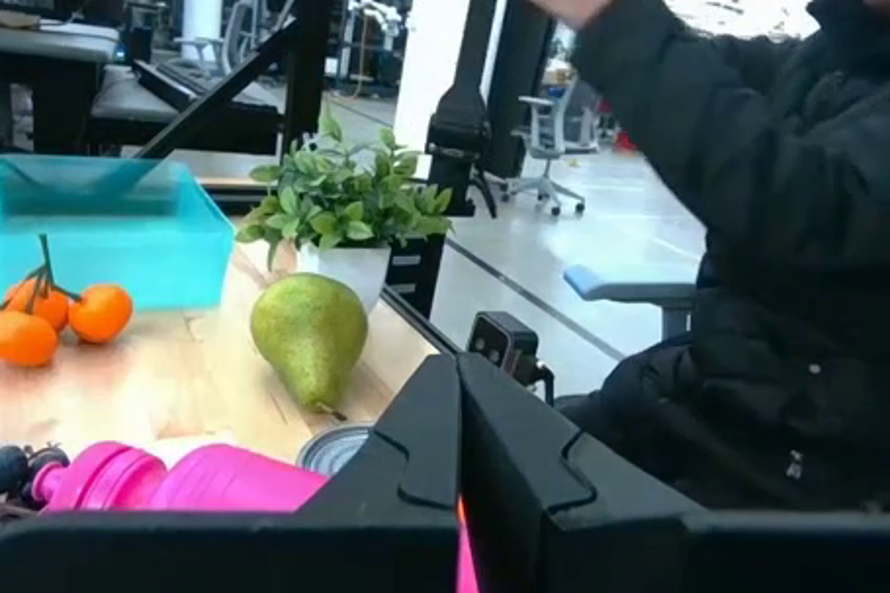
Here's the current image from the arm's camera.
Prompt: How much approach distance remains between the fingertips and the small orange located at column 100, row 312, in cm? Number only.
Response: 30.2

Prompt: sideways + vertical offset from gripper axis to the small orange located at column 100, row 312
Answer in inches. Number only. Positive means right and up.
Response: -8.6, -4.9

